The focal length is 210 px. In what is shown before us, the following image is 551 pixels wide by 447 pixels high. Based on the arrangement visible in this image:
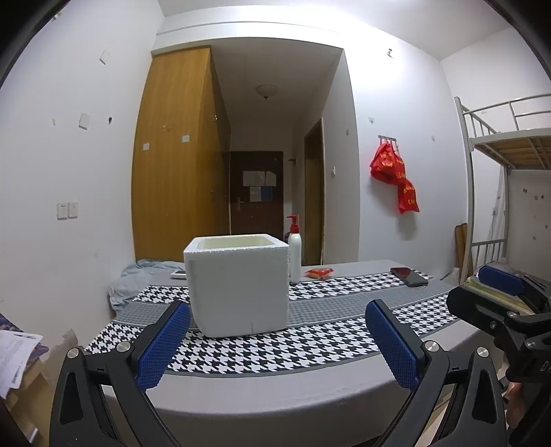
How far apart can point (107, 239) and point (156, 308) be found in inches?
43.34

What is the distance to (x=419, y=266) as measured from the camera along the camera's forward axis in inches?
68.11

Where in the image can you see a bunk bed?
(506, 171)

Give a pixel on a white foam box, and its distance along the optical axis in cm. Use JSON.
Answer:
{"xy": [237, 285], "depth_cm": 32.8}

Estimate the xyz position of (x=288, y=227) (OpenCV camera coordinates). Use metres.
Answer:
(0.227, -0.235, 4.220)

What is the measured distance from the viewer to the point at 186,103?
4.466 feet

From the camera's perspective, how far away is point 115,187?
3.847ft

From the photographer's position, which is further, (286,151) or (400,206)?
(286,151)

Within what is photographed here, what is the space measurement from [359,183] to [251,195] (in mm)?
2775

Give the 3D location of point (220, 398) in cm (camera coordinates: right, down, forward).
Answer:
(-7.2, 19.9, 20.4)

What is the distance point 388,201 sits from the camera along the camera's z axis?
158.5 cm

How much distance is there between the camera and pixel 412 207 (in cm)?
153.3

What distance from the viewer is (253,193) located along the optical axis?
13.247 feet

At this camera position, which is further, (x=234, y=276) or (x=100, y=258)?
(x=100, y=258)

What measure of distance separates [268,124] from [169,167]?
2985 millimetres

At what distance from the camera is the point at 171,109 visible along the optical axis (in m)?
1.351

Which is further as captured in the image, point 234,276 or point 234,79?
point 234,79

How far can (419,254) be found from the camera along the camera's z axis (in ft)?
5.616

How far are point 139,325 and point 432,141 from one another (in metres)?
2.535
